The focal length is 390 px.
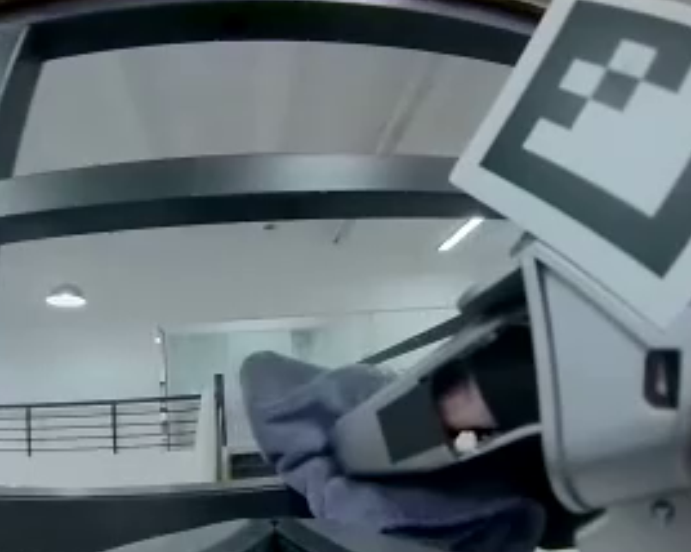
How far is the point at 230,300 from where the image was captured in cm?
673.8

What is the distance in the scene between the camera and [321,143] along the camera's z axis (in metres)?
5.027

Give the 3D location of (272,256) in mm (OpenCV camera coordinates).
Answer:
(-1333, -370, 7118)

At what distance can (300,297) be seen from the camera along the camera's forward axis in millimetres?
7042

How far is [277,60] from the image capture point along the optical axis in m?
3.652

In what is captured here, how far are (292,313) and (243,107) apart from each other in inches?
149.21

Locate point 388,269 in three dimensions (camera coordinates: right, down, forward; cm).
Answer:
(82.1, -12.8, 761.5)

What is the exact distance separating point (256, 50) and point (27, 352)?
6.391m

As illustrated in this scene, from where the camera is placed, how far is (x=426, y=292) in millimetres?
7634

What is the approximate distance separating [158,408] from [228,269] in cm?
279.1

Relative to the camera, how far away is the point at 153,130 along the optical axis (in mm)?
4164

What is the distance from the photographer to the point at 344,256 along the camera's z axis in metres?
7.484

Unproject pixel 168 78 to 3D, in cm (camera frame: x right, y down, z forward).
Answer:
(-169.7, -205.4, 354.1)

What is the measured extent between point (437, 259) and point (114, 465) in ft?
23.158

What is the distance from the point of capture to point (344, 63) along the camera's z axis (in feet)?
12.512

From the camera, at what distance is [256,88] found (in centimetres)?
394.8
